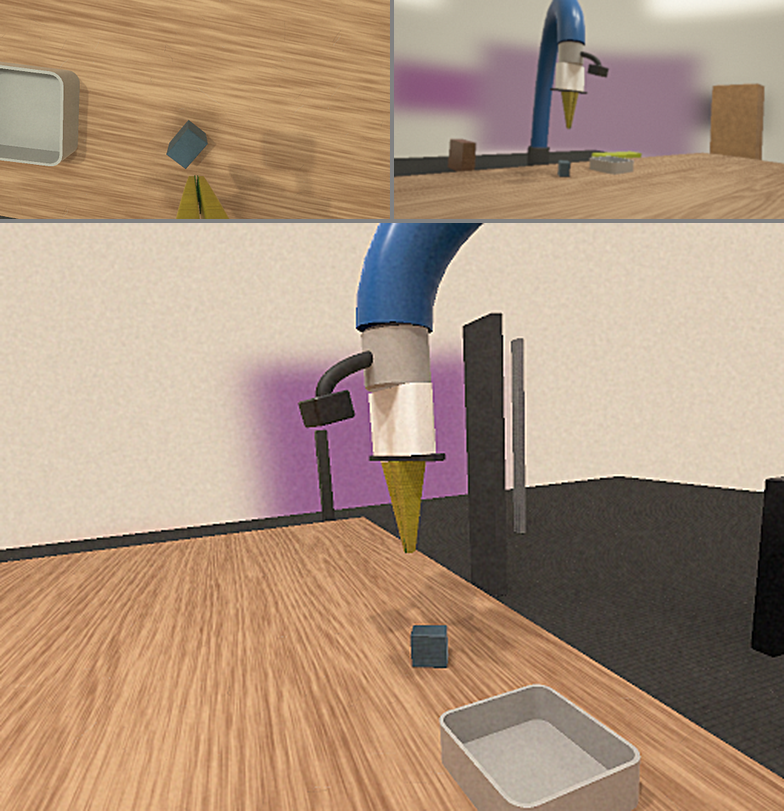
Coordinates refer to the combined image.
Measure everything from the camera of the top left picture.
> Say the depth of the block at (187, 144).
22.3 centimetres
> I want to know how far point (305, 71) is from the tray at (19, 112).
32.4 centimetres
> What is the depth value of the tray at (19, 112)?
24.6 centimetres
